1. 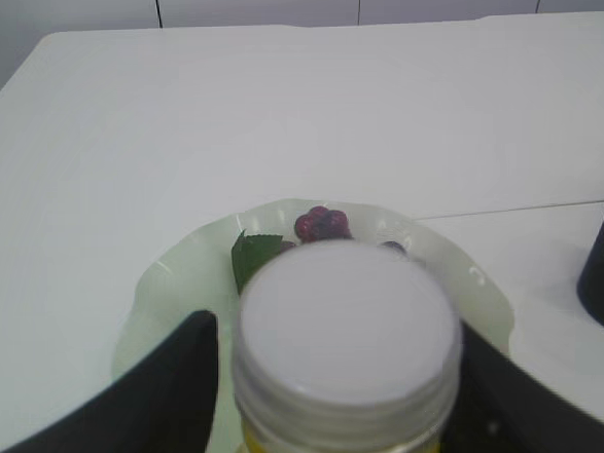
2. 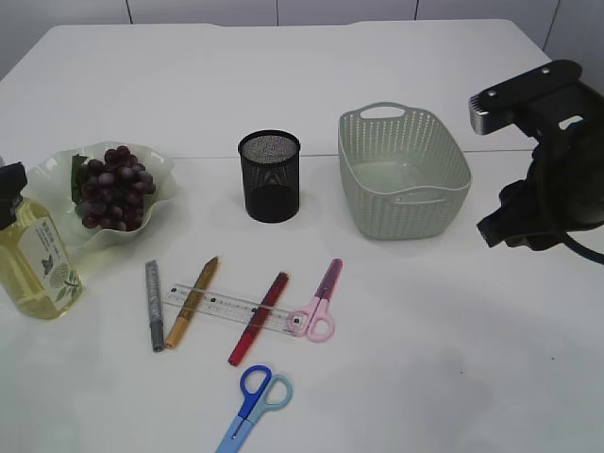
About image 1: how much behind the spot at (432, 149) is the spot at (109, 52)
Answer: approximately 0.27 m
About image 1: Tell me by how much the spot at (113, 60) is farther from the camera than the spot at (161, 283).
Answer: approximately 0.48 m
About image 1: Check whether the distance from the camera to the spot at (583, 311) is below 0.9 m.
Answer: yes
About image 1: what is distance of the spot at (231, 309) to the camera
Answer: approximately 0.35 m
